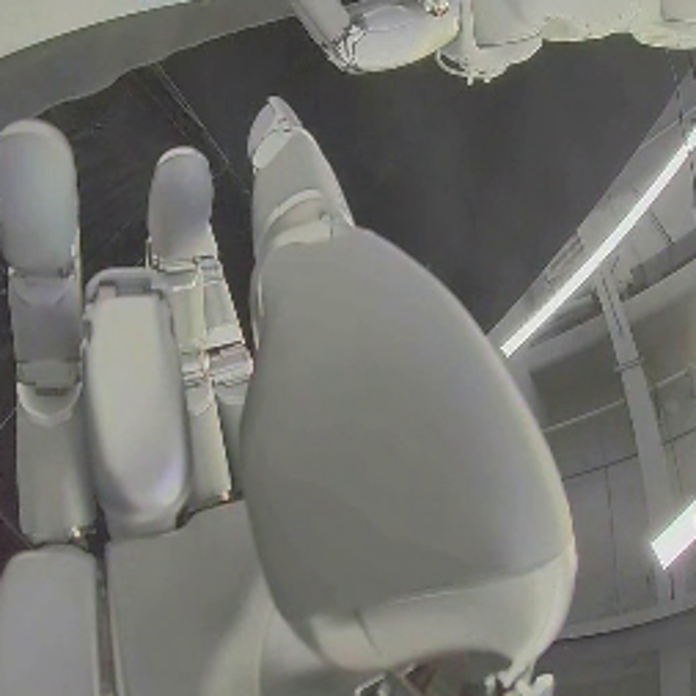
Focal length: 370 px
camera depth of the surface at column 540, row 378	303.2 centimeters
depth order the surface at column 350, row 103 vs the surface at column 89, row 163 - farther	the surface at column 350, row 103
the surface at column 540, row 122 depth from viewpoint	96.0 centimeters
sensor-to-surface at column 471, row 147 distance	97.3 centimeters
measured depth of the surface at column 199, row 122	89.2 centimeters
